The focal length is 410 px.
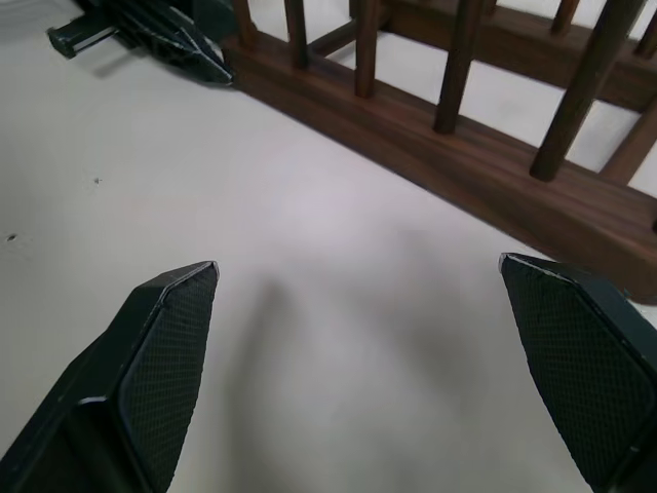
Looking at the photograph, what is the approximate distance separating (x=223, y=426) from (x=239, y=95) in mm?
174

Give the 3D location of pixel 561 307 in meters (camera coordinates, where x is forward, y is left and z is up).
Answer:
(0.076, -0.045, -0.012)

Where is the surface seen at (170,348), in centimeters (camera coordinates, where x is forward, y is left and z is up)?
(7.2, 2.7, -1.8)

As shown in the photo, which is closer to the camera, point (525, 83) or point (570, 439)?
point (570, 439)

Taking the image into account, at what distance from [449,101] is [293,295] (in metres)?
0.087

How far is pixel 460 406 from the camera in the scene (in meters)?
0.113

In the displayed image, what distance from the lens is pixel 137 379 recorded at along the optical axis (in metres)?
0.060

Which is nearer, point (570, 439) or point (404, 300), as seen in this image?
point (570, 439)

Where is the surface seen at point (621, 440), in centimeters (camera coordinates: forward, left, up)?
(6.1, -4.5, -2.9)

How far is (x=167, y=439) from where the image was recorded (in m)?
0.069

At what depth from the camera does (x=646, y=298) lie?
12.4 cm

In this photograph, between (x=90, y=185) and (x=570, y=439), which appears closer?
(x=570, y=439)

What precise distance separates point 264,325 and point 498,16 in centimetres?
20.0

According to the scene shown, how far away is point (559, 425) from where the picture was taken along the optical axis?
2.98 inches

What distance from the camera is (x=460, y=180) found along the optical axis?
0.495ft

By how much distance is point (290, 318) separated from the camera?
0.136 m

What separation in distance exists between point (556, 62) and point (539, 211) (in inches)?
4.35

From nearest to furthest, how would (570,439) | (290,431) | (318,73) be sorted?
(570,439)
(290,431)
(318,73)

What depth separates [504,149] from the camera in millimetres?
146

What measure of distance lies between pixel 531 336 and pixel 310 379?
65 millimetres

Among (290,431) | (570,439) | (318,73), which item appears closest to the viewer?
(570,439)

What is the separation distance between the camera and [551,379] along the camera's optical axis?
7.8 centimetres
